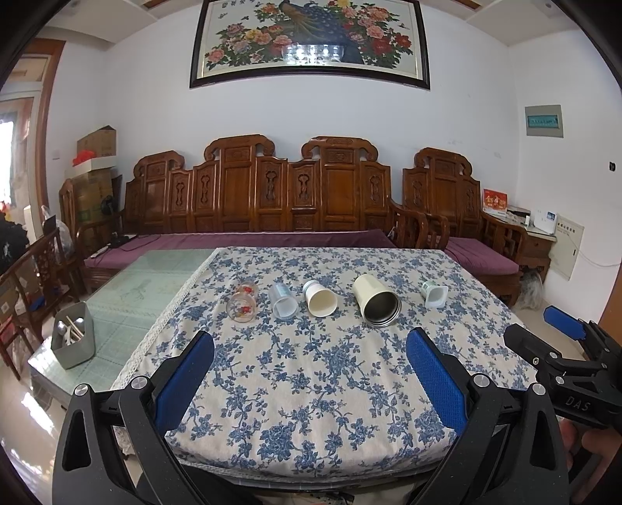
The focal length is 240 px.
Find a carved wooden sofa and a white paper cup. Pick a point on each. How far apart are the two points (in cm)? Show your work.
Carved wooden sofa: pixel (272, 202), depth ≈ 156.6 cm
White paper cup: pixel (320, 298), depth ≈ 54.1 cm
Difference across the image ≈ 56.8 cm
Depth difference = 156.6 - 54.1 = 102.5 cm
Distance = √(difference across the image² + depth difference²) = √(56.8² + 102.5²) = 117.2 cm
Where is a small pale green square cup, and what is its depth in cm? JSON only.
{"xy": [434, 294], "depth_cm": 57.4}
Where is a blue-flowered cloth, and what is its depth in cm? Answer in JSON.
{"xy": [331, 369], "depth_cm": 40.1}
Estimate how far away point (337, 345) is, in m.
0.461
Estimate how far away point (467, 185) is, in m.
1.500
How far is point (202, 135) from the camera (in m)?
1.468
